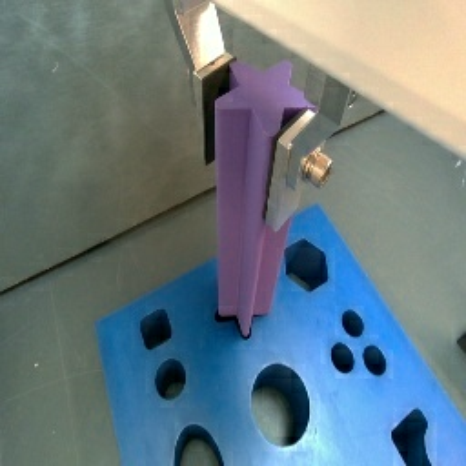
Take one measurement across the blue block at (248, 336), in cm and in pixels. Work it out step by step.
True size ~ 25.0 cm
Opposite edges: (99, 336), (405, 336)
Apparent size = 405 - 99 = 306 px
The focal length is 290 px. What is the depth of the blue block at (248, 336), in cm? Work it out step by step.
Distance from the camera = focal length * true size / apparent size = 290 * 25.0 / 306 = 23.7 cm
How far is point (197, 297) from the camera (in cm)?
24.5
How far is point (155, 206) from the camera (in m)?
0.335
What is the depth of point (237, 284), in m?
0.199
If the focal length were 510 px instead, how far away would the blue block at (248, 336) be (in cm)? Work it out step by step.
Distance from the camera = focal length * true size / apparent size = 510 * 25.0 / 306 = 41.7 cm
